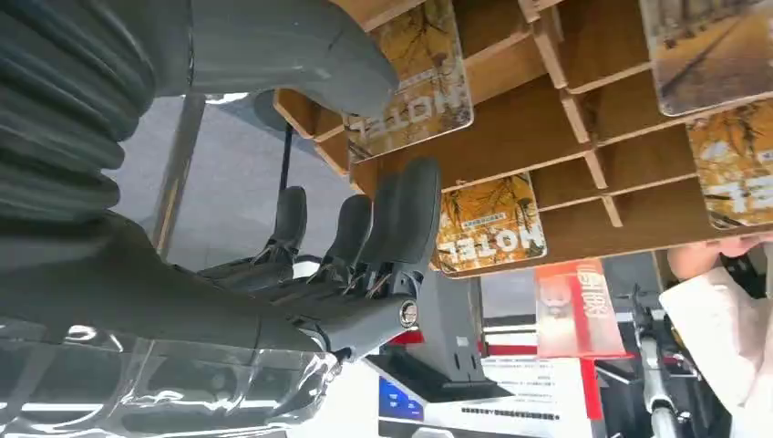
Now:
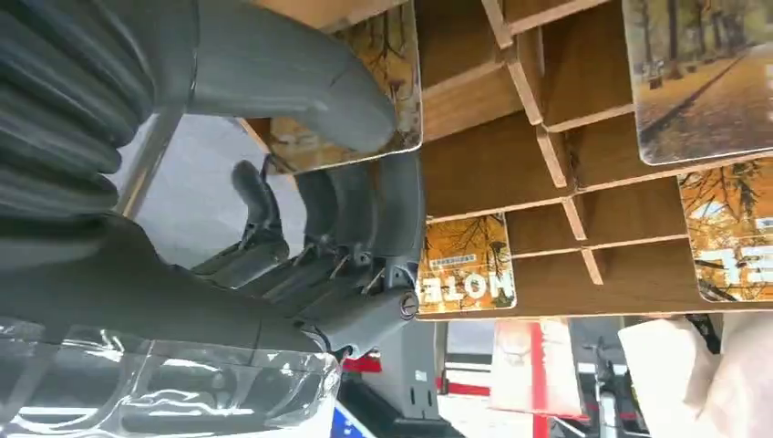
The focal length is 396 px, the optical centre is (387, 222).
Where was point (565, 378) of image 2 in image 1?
[607, 322]
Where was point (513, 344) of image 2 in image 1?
[554, 298]
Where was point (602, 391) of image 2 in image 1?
[643, 337]
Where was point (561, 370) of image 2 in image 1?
[602, 316]
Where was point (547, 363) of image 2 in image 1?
[588, 311]
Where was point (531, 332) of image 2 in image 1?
[570, 285]
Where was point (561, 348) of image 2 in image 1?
[600, 295]
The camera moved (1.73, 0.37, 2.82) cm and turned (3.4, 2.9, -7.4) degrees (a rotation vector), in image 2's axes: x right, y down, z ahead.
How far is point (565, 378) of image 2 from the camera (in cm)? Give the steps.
In image 1: (607, 322)
Lens distortion: small
With the camera's turn undone = (607, 322) rotated by (-3.4, -2.9, 7.4) degrees = (569, 371)
Parallax in y = 371 − 378 = -7 px, too small to triangulate
Depth ≈ 37.0 cm
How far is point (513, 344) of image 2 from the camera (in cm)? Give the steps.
In image 1: (554, 298)
Lens distortion: small
With the camera's turn undone = (554, 298) rotated by (-3.4, -2.9, 7.4) degrees = (521, 341)
Parallax in x = 521 − 513 = 8 px, too small to triangulate
Depth ≈ 38.8 cm
